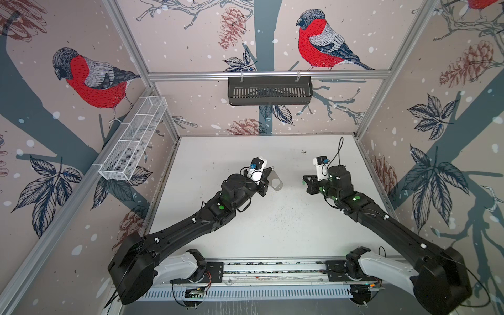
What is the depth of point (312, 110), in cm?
116.8
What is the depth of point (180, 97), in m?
1.094
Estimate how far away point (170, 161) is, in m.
1.198
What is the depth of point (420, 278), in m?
0.413
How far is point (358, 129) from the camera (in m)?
1.241
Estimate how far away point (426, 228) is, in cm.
76.1
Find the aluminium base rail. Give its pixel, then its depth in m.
(249, 280), 0.736 m
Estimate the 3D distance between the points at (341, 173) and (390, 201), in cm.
58.2
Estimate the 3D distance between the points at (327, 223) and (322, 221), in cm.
2.4
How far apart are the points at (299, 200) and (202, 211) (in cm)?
54.9
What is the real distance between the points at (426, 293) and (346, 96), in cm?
92.1
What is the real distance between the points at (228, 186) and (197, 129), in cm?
81.4
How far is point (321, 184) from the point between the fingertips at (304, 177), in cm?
12.3
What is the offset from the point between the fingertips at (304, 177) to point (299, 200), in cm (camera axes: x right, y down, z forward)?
0.6, 13.4, 12.7
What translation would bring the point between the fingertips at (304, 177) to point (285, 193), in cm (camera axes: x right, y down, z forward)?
-5.9, 10.5, 15.1
